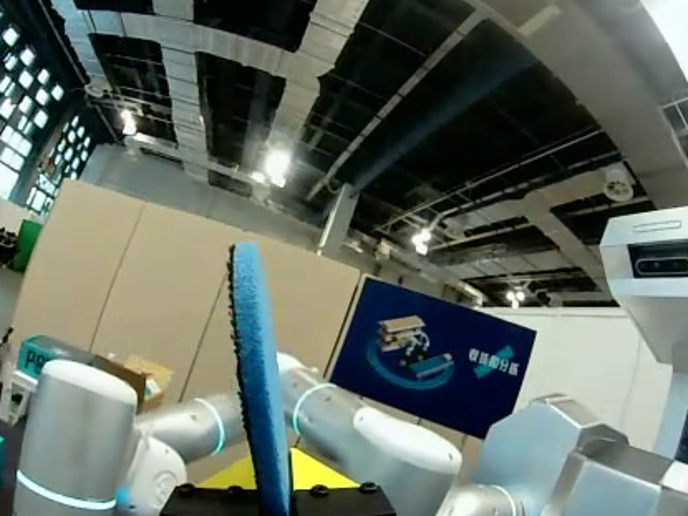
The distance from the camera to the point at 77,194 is 6.6 feet.
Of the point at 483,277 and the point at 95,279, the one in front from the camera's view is the point at 95,279.
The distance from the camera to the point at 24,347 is 3.5 feet.
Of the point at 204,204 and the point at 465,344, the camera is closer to the point at 465,344.
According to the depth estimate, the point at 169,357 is 6.4 feet from the camera.
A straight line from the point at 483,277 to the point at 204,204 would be 25.3 feet long.
